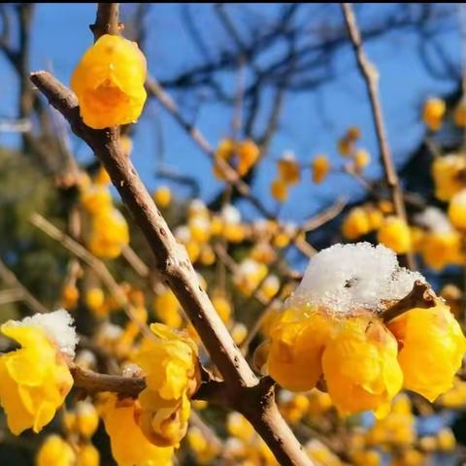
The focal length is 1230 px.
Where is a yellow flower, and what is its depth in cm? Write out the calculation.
Pixel: (167, 384)
Edges: (163, 446), (170, 329)
Apparent span = sqrt((170 - 163)^2 + (446 - 329)^2) = 117 px
True span ≈ 2.4 cm
Distance = focal length * true span / apparent span = 1230 * 2.4 / 117 = 25.2 cm
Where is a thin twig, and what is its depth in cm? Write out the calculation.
Pixel: (183, 280)
Edges: (47, 74), (295, 462)
Apparent span = sqrt((295 - 47)^2 + (462 - 74)^2) = 460 px
True span ≈ 9.7 cm
Distance = focal length * true span / apparent span = 1230 * 9.7 / 460 = 25.9 cm
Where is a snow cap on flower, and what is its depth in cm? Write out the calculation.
Pixel: (353, 279)
Edges: (298, 286), (421, 275)
Apparent span = sqrt((421 - 298)^2 + (286 - 275)^2) = 123 px
True span ≈ 2.6 cm
Distance = focal length * true span / apparent span = 1230 * 2.6 / 123 = 26.0 cm
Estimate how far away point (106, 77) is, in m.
0.260
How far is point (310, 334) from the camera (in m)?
0.244
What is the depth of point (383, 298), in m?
0.252
